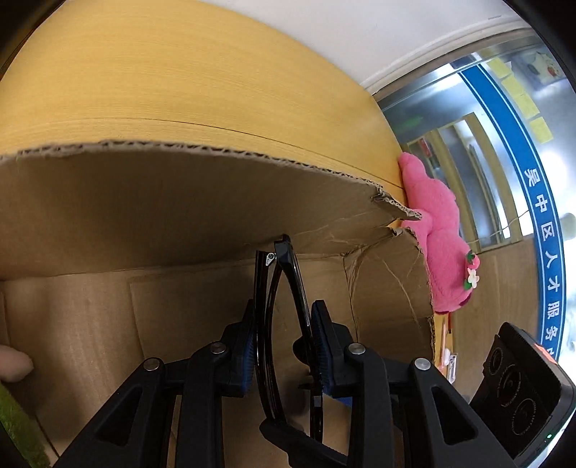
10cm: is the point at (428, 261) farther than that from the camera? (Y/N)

Y

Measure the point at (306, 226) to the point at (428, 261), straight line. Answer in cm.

27.8cm

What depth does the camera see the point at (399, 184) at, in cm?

40.4cm

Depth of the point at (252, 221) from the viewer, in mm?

82mm

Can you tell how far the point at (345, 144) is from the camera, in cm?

28.0cm

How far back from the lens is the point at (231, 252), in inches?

4.3in

